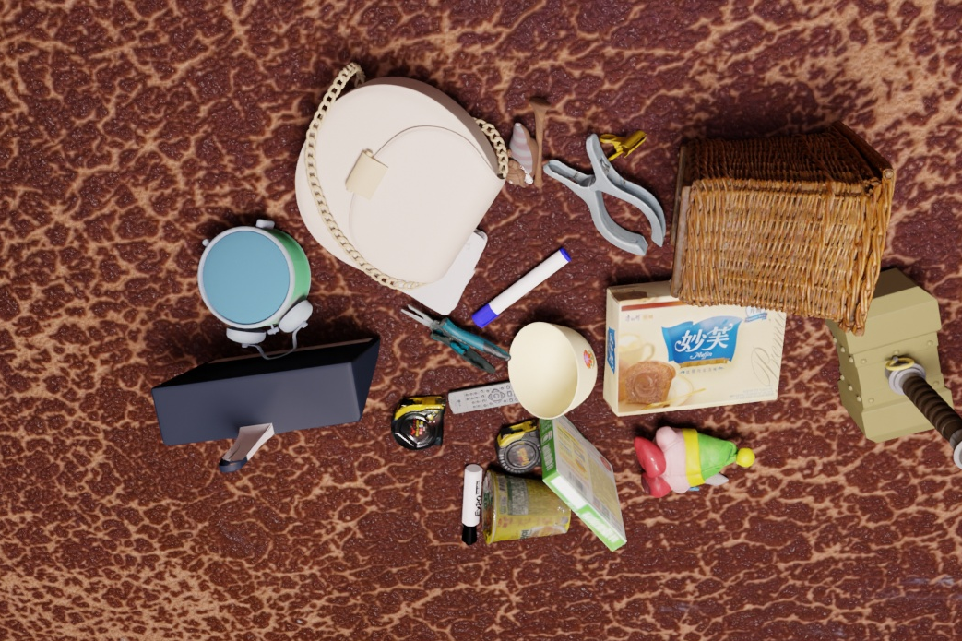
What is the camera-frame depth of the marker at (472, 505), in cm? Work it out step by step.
Opposite edges: (474, 463), (468, 545)
True size parallel to the image plane ≈ 11.4 cm
Size in the image = √((474 - 468)² + (545 - 463)²) = 82 px
Focal length ≈ 850 px
Depth = focal length · true size / size in the image = 850 · 11.4 / 82 = 118.2 cm
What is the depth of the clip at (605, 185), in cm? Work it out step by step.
Opposite edges: (554, 159), (641, 256)
True size parallel to the image plane ≈ 14.7 cm
Size in the image = √((641 - 554)² + (256 - 159)²) = 130 px
Depth = focal length · true size / size in the image = 850 · 14.7 / 130 = 96.1 cm
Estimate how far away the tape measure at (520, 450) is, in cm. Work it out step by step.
Opposite edges: (518, 422), (518, 474)
True size parallel to the image plane ≈ 6.9 cm
Size in the image = 474 - 422 = 52 px
Depth = focal length · true size / size in the image = 850 · 6.9 / 52 = 112.8 cm
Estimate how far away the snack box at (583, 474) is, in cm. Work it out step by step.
Opposite edges: (539, 420), (616, 550)
True size parallel to the image plane ≈ 18.8 cm
Size in the image = √((616 - 539)² + (550 - 420)²) = 151 px
Depth = focal length · true size / size in the image = 850 · 18.8 / 151 = 105.8 cm
